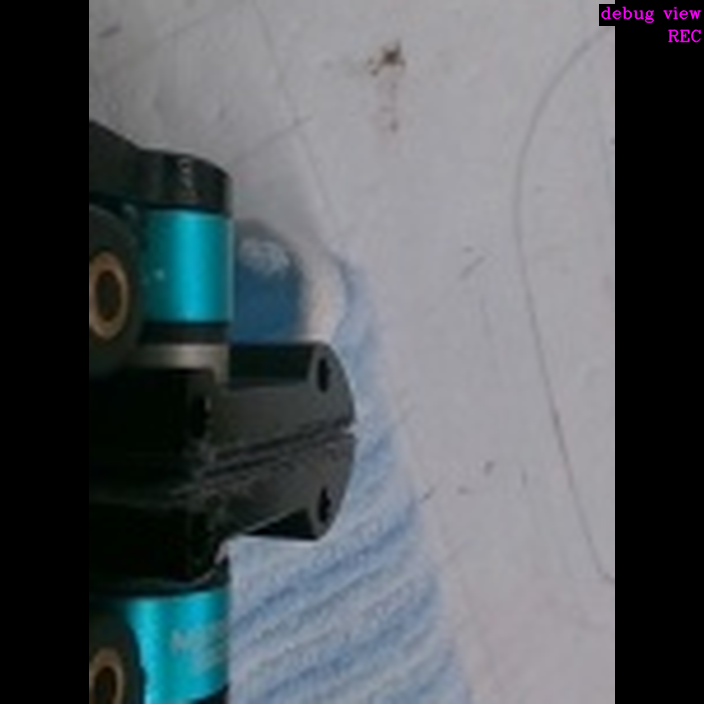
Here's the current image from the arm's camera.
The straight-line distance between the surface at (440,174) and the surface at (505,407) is 5.3 centimetres.
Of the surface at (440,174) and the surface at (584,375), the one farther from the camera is the surface at (584,375).
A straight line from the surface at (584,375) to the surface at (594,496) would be 3.4 centimetres long.
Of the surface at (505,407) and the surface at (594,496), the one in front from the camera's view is the surface at (505,407).
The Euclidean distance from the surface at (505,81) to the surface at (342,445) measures 7.7 centimetres.
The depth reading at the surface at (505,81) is 16.3 centimetres.
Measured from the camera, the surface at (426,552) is 19.7 centimetres away.
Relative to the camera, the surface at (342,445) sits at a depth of 11.5 centimetres.
